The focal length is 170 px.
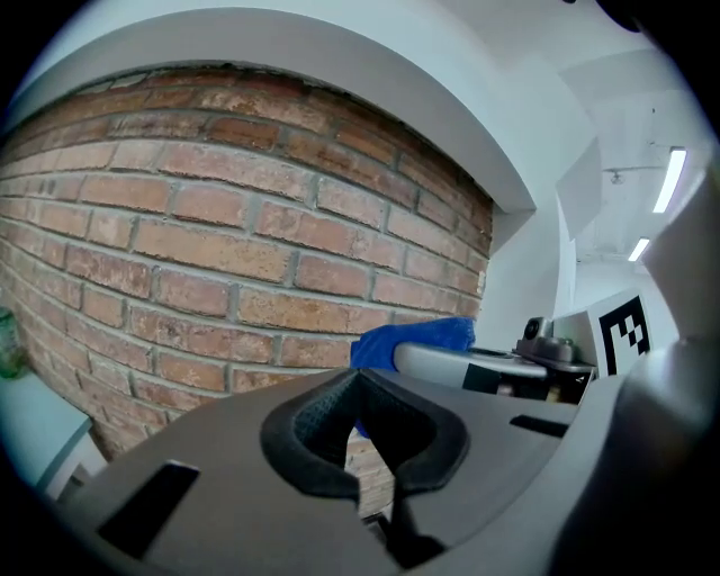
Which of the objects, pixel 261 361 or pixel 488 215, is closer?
pixel 261 361

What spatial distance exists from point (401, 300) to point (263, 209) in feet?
0.995

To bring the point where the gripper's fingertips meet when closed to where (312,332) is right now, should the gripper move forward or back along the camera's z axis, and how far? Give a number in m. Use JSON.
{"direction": "forward", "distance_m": 0.164}

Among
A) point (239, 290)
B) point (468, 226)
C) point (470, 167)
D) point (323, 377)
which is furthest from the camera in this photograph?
point (468, 226)

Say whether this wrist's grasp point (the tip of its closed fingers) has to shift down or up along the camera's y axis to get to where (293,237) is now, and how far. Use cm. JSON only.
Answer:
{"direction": "up", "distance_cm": 12.9}

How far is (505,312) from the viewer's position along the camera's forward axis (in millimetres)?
333

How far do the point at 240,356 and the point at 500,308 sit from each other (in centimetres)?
54.6

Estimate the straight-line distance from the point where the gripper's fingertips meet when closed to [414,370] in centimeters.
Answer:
3.1

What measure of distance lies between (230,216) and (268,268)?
0.098 m

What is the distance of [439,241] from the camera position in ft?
1.262

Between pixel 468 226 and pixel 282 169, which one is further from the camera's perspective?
pixel 468 226

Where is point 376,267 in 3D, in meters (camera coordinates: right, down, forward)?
(0.030, -0.037, 0.319)

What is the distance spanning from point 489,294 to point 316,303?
420 millimetres

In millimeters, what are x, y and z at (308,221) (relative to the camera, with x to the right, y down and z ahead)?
(-83, -105, 256)

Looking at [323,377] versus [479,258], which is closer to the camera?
[323,377]

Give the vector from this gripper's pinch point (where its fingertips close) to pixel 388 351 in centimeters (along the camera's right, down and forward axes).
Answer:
(1.4, -0.3, 1.6)

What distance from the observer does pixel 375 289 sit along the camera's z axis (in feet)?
1.064

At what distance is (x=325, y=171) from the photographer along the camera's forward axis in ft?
0.831

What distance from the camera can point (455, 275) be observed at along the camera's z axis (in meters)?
0.425

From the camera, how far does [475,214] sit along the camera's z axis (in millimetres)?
438

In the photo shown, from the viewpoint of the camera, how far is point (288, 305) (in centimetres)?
25.7

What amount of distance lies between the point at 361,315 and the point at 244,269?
21.2cm

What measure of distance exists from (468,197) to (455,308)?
1.089ft

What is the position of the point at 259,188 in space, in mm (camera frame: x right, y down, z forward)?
(-153, -149, 215)

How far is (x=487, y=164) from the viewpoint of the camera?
28.5cm

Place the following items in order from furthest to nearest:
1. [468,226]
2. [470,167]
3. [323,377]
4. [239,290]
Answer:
[468,226], [470,167], [239,290], [323,377]

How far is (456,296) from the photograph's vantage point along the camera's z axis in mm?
436
